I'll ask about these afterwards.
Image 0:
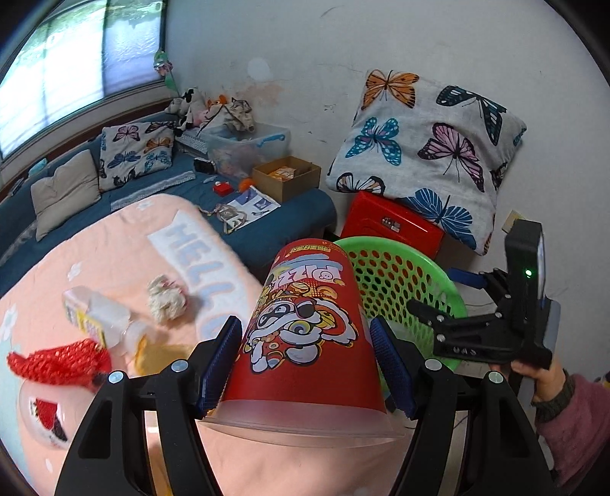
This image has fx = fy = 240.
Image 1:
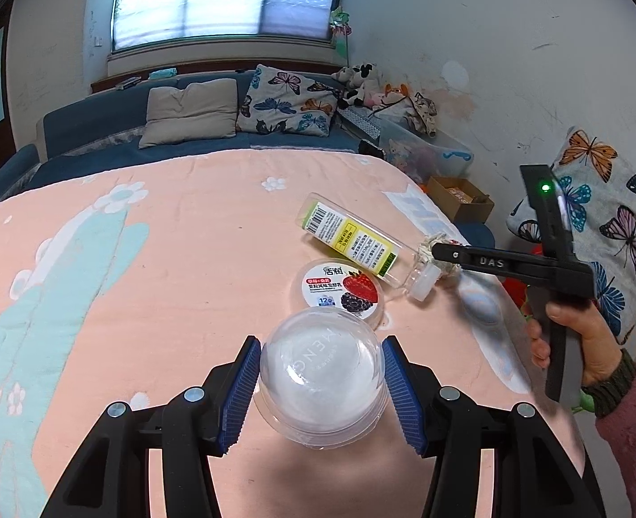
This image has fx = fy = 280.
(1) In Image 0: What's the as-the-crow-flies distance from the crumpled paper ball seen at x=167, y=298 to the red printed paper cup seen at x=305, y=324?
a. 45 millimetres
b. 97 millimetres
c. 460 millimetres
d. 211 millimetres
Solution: d.
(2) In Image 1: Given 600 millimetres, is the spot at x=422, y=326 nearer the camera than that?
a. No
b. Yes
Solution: b.
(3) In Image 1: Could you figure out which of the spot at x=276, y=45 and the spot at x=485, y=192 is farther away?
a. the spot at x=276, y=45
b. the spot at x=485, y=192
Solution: a.
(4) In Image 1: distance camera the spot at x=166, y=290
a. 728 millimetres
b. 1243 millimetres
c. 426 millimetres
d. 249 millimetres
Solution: d.
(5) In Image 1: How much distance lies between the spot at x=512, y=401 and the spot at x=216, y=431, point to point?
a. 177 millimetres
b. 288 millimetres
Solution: b.
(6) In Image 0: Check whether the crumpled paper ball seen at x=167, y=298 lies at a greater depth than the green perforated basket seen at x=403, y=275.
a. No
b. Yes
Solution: a.
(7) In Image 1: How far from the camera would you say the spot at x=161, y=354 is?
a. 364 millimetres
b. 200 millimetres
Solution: b.
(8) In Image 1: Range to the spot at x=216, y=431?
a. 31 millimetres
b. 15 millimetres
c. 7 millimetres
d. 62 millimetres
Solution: d.
